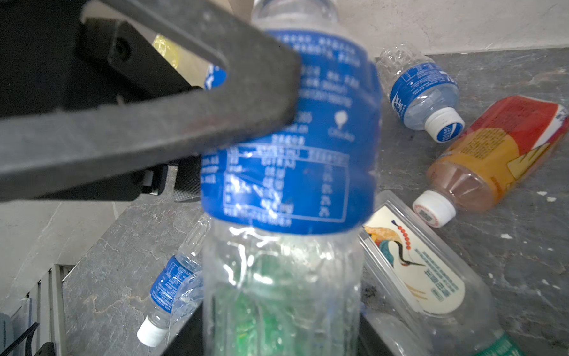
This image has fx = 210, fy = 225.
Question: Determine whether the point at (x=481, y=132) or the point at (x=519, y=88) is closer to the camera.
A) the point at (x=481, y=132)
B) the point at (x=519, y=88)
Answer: A

